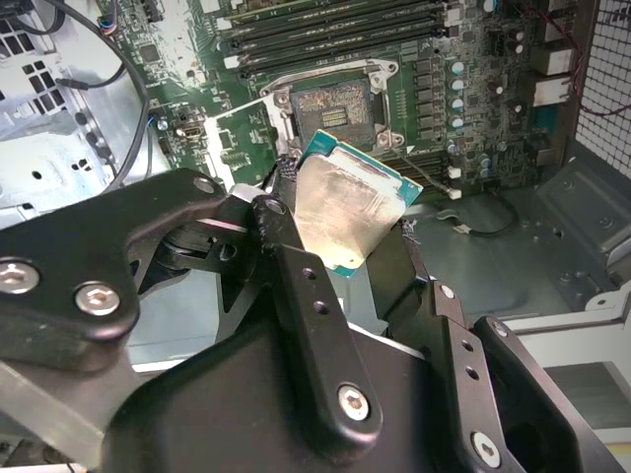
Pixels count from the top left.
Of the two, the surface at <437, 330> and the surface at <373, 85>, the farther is the surface at <373, 85>.
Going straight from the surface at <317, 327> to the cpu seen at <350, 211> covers 0.08 m.
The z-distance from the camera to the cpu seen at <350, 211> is 0.14 m.
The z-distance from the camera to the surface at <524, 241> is 0.28 m.
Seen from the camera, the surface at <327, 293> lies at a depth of 0.08 m.
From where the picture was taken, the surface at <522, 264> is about 0.27 m away.
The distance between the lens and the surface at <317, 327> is 0.07 m.
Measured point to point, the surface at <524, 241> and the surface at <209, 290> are 0.24 m apart.
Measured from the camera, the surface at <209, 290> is 0.31 m away.
